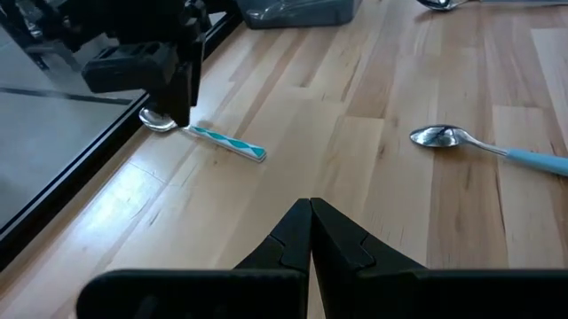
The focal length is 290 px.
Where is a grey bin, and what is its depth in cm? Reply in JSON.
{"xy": [267, 13], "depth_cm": 44.8}
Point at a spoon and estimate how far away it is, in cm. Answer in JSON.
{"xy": [435, 136], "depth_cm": 23.8}
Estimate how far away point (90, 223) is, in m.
0.254
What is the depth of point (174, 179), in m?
0.271
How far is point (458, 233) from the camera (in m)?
0.185
